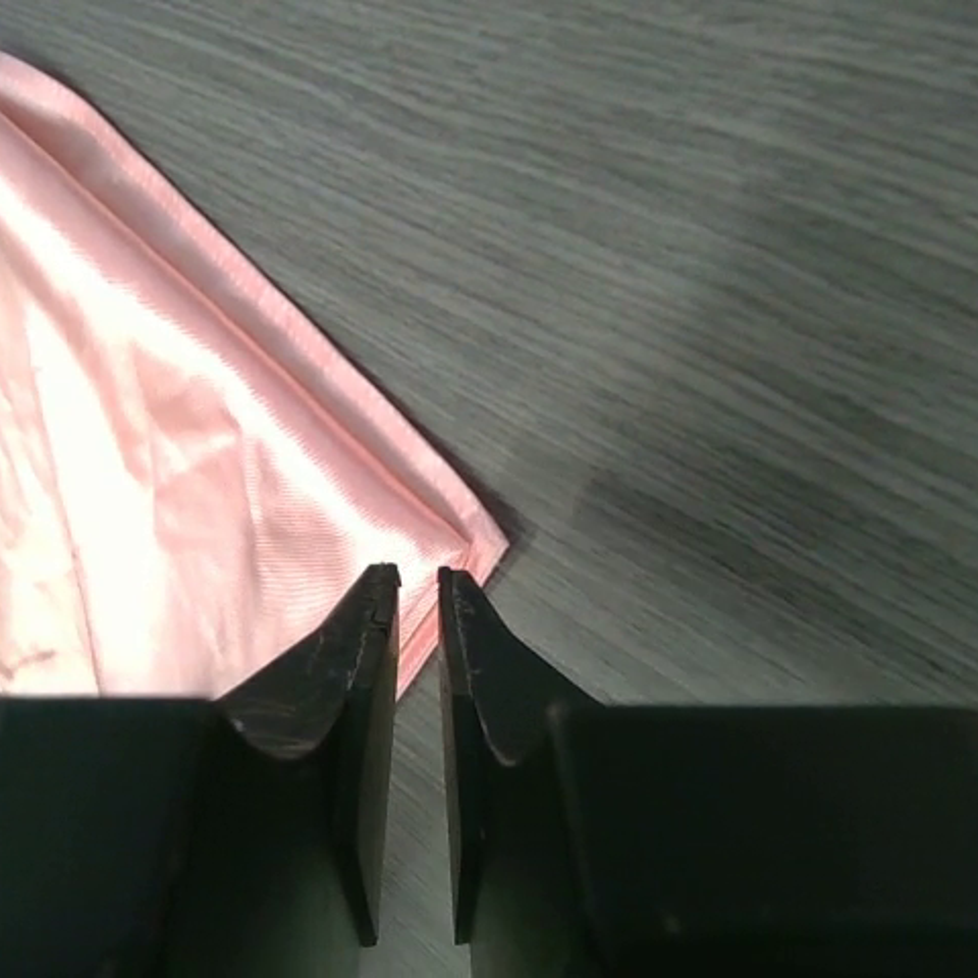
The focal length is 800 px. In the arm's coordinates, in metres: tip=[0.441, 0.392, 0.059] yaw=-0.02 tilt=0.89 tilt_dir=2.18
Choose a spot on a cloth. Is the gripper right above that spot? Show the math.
Cloth: pixel (147, 473)
Spot straight below the gripper: (513, 543)
Offset right in the picture ~ -0.128 m
Offset up in the picture ~ 0.001 m
Picture right, in the arm's axes = (cos(yaw), sin(yaw)) = (cos(-0.02), sin(-0.02)) = (1.000, -0.020)
Picture up, in the arm's axes = (-sin(yaw), cos(yaw)) = (0.020, 1.000)
Move = offset right * picture right + offset up * picture up = -0.128 * (1.000, -0.020) + 0.001 * (0.020, 1.000) = (-0.128, 0.004) m
Target = tip + move = (0.441, 0.392) + (-0.128, 0.004) = (0.313, 0.396) m
Length of the move = sqrt((-0.128)**2 + 0.004**2) = 0.128 m
Lined up (within 0.02 m)? 0.128 >= 0.02, so no
